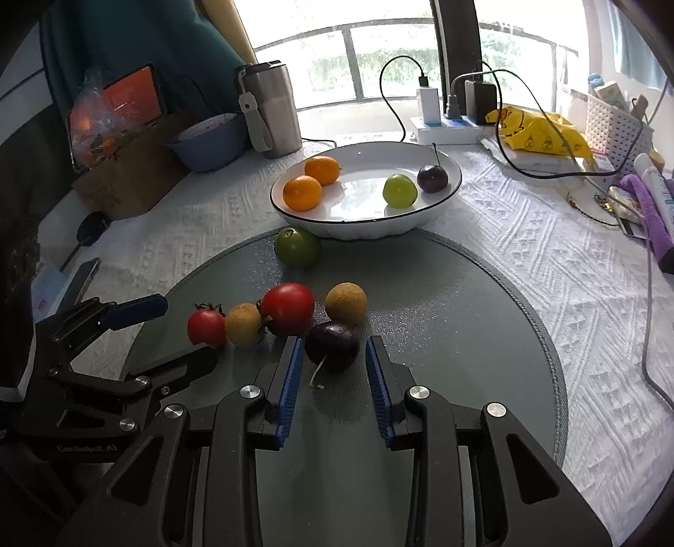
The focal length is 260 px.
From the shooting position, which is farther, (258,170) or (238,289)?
(258,170)

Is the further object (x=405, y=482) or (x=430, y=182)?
(x=430, y=182)

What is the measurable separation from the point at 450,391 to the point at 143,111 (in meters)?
0.658

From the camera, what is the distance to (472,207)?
20.8 cm

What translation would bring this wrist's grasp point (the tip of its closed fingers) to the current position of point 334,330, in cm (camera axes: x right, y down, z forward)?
(-0.1, -0.9, -0.2)

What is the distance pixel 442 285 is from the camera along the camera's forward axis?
15.9 centimetres

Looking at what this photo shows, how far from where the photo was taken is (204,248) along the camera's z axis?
0.252 meters

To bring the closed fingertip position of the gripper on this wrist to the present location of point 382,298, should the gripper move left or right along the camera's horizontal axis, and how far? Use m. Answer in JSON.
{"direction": "right", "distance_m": 0.030}

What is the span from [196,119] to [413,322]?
1.945ft

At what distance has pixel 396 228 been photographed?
6.74 inches

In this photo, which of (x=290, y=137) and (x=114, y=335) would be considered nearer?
(x=114, y=335)

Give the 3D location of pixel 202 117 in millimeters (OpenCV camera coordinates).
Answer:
(-301, -362, 458)

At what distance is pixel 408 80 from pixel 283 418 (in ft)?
6.503

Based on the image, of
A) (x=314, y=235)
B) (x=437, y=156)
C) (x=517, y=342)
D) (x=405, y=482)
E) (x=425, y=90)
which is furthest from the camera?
(x=425, y=90)

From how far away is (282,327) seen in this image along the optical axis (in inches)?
5.61

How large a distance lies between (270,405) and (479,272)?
0.153 metres

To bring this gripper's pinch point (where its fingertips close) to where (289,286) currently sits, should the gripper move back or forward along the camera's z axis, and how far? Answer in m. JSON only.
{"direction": "forward", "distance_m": 0.021}

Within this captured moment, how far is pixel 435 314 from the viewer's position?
0.480 feet

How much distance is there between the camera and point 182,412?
63mm

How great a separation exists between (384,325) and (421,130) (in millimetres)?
296

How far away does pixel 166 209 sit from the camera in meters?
0.351

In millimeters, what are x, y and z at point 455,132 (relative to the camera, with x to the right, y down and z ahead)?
(173, -202, 297)

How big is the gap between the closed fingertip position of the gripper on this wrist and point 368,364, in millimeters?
24

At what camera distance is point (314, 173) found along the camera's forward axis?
10.08 inches

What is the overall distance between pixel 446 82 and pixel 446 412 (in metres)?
0.516

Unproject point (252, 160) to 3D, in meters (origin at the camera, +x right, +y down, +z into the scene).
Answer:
(-0.139, -0.198, 0.403)

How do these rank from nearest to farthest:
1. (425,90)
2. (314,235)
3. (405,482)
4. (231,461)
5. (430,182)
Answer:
(231,461)
(405,482)
(314,235)
(430,182)
(425,90)
